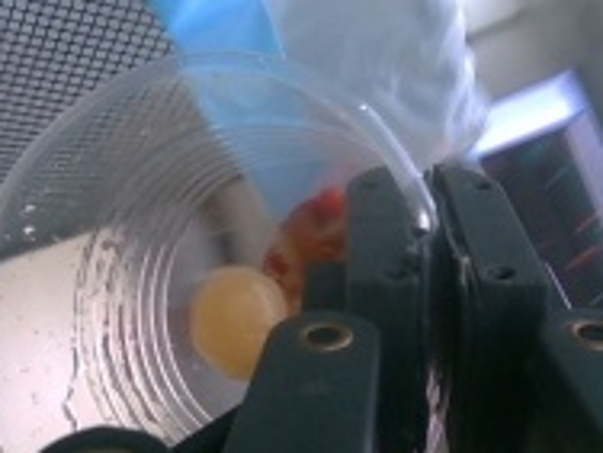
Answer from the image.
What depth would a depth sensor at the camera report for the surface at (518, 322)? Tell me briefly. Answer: Roughly 7.5cm from the viewpoint.
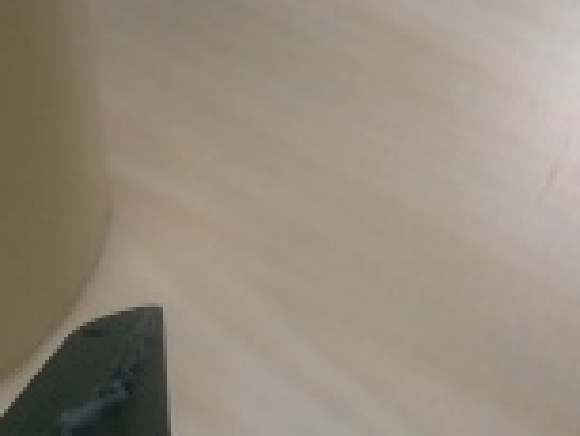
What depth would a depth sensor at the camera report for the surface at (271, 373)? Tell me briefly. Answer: Roughly 17.5cm from the viewpoint.
